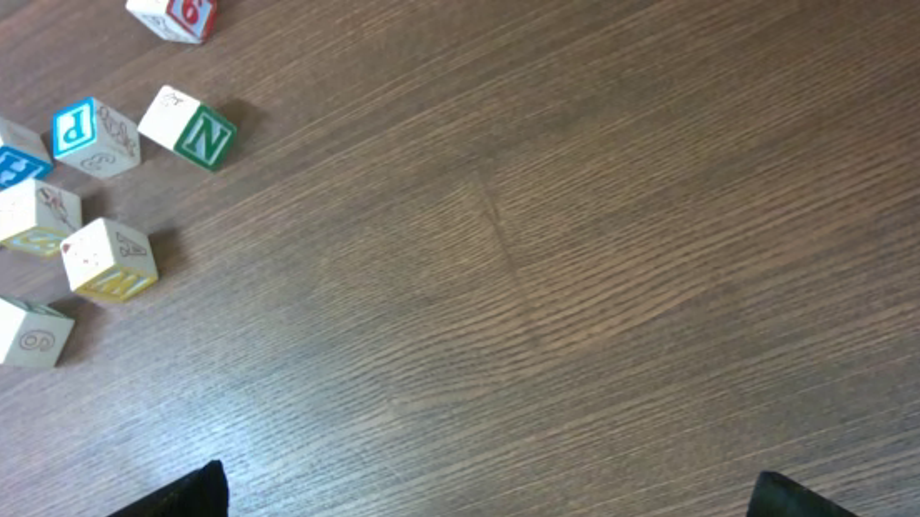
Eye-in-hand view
Input: If the items were numbered upward starting from the bottom of the picture, which of the top cube at [5, 159] or the yellow-faced cube at [110, 266] gets the smaller number?
Output: the yellow-faced cube
Input: Treated as a south-up map, would the top cube at [5, 159] lie to the north of the yellow-faced cube at [110, 266]?
Output: no
